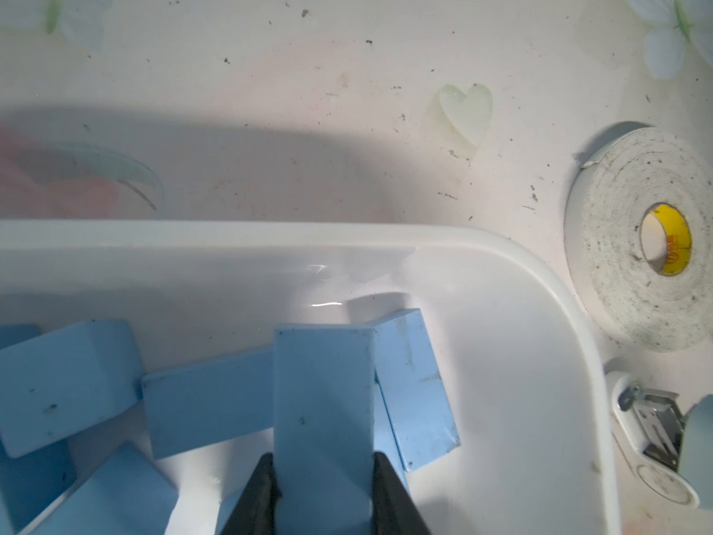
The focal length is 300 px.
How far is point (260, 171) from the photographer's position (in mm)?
132

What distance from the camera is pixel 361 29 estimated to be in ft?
0.516

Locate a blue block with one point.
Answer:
(321, 394)

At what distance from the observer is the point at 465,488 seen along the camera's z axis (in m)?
0.141

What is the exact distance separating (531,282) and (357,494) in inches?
3.09

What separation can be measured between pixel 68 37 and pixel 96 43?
1.0 cm

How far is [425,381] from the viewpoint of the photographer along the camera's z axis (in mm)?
129

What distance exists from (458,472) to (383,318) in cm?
8.0

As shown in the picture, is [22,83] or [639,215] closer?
[22,83]

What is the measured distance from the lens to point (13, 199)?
10.1 centimetres

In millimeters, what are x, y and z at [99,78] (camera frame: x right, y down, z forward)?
(-106, -73, 117)

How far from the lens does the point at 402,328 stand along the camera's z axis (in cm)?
13.1

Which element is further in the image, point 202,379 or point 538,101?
point 538,101

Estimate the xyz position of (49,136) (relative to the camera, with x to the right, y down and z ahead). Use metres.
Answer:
(-0.121, -0.049, 0.108)

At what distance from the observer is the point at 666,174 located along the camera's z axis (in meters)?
0.204

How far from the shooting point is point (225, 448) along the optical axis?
113 millimetres

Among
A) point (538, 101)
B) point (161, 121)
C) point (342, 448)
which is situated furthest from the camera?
point (538, 101)

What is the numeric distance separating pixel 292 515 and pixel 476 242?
0.286ft

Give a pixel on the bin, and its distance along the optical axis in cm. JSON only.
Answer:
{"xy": [562, 306], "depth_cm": 9.9}
